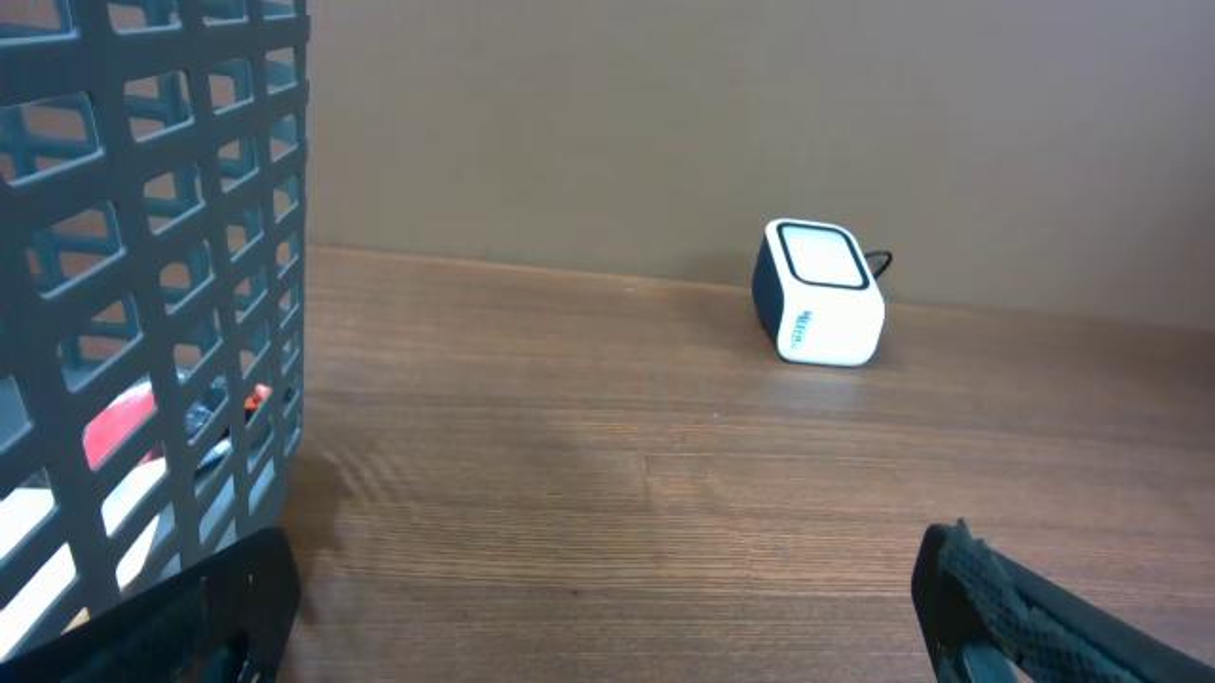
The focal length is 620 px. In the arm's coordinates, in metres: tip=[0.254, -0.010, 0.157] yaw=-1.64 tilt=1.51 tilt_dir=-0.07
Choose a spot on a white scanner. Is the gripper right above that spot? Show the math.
White scanner: at (821, 306)
Going straight down, the gripper lands: below the picture
Error right in the picture ≈ 0.190 m
Error up in the picture ≈ 0.384 m
Picture right, in the arm's axes = (cos(yaw), sin(yaw)) = (cos(-1.64), sin(-1.64)) = (-0.069, -0.998)
Picture up, in the arm's axes = (-sin(yaw), cos(yaw)) = (0.998, -0.069)
Move = error right * picture right + error up * picture up = 0.190 * (-0.069, -0.998) + 0.384 * (0.998, -0.069) = (0.370, -0.216) m
Goal = tip + move = (0.254, -0.010) + (0.370, -0.216) = (0.624, -0.226) m
Distance to move = sqrt(0.370^2 + (-0.216)^2) = 0.428 m
Lined up (within 0.02 m)? 0.428 >= 0.02, so no
